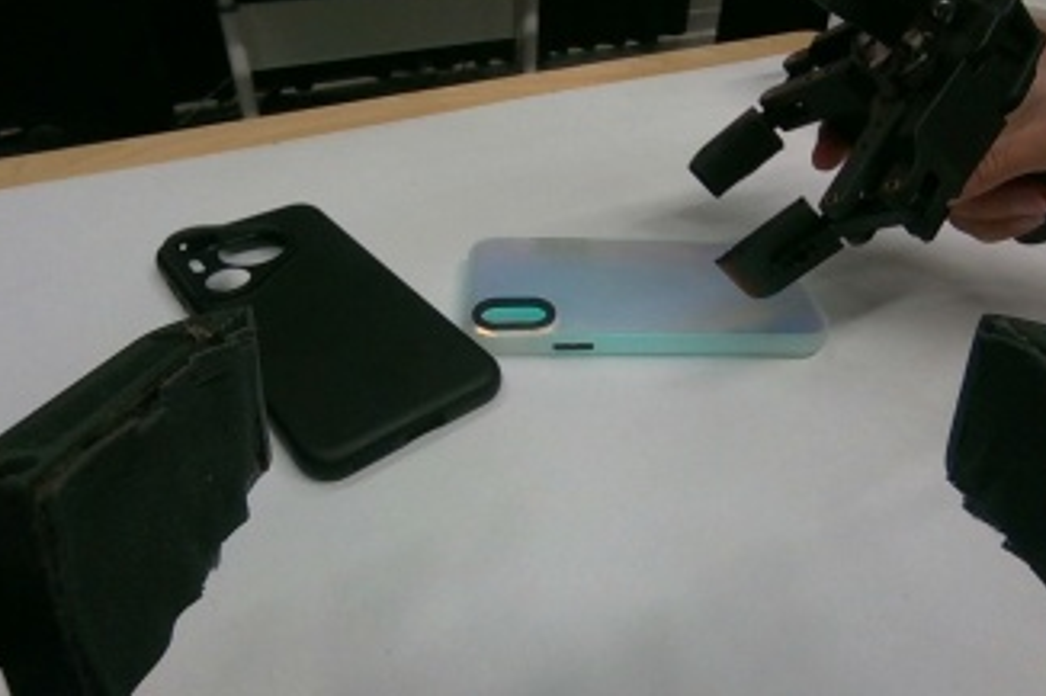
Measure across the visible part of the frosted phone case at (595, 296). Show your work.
Real span: about 14.3 cm
Edges: (470, 296), (806, 296)
Span in pixels = 806 - 470 = 336 px
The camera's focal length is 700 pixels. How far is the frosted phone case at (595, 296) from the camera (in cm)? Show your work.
Distance from the camera = focal length * real span / span in pixels = 700 * 14.3 / 336 = 29.8 cm
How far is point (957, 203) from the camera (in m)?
0.281
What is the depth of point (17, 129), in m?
1.705
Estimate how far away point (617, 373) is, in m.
0.267
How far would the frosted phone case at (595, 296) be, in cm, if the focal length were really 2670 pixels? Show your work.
Distance from the camera = focal length * real span / span in pixels = 2670 * 14.3 / 336 = 113.6 cm
